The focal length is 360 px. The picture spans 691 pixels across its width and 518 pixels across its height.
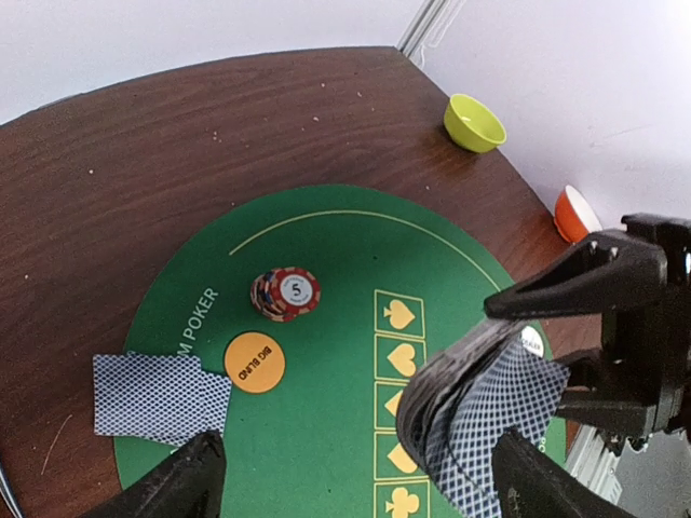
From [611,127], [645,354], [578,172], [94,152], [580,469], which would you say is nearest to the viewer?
[645,354]

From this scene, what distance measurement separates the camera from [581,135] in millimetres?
536

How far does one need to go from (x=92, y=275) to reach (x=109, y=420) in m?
0.121

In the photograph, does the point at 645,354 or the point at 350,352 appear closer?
the point at 645,354

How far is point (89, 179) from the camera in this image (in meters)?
0.283

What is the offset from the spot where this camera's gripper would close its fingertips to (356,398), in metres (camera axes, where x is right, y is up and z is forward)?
(0.000, -0.058, 0.205)

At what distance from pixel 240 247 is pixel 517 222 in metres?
0.415

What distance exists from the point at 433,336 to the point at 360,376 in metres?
0.095

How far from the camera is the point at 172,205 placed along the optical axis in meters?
0.310

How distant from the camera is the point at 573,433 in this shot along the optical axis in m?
0.384

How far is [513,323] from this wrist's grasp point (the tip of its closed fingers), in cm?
8.6

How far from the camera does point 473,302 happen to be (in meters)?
0.405

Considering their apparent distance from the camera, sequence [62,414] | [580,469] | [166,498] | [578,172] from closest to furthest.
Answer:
1. [166,498]
2. [62,414]
3. [580,469]
4. [578,172]

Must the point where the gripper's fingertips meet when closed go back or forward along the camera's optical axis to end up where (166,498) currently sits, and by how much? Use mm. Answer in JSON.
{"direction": "back", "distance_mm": 33}

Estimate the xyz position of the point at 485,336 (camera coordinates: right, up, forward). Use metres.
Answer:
(0.048, -0.024, 0.127)

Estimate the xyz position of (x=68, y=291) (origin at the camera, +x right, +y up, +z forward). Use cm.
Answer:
(-23.7, -1.8, 23.6)

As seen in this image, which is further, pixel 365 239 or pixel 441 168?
pixel 441 168

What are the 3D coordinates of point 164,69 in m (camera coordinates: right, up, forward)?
(-0.252, 0.265, 0.385)

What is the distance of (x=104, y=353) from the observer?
0.230m

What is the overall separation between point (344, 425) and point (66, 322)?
0.245 meters

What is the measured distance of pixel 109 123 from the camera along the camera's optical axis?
0.317 m

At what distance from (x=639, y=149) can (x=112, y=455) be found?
31.10 inches

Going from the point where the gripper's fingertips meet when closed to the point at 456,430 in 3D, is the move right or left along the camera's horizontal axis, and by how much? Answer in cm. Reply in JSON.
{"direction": "right", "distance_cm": 3.1}

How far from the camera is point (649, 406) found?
0.377 feet

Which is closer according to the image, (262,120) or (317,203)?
(317,203)

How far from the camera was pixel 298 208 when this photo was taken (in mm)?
365

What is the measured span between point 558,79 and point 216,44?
56.5 cm
